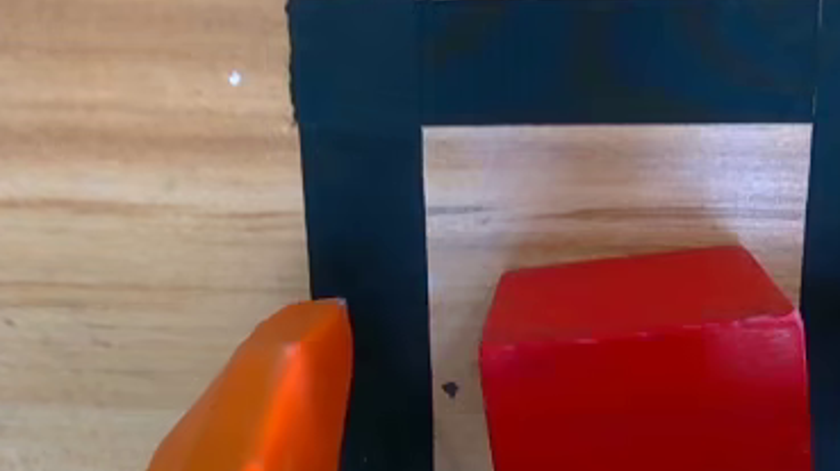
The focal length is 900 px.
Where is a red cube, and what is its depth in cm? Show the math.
Location: (643, 392)
Opposite edges: (488, 415), (809, 400)
Size in the image = √((809 − 488)² + (415 − 400)²) = 321 px
Actual size ≈ 4.1 cm
Distance from the camera = focal length × actual size ÷ size in the image = 900 × 4.1 ÷ 321 = 11.5 cm
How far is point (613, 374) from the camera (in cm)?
11.5
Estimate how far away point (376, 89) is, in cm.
14.3
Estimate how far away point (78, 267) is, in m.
0.15
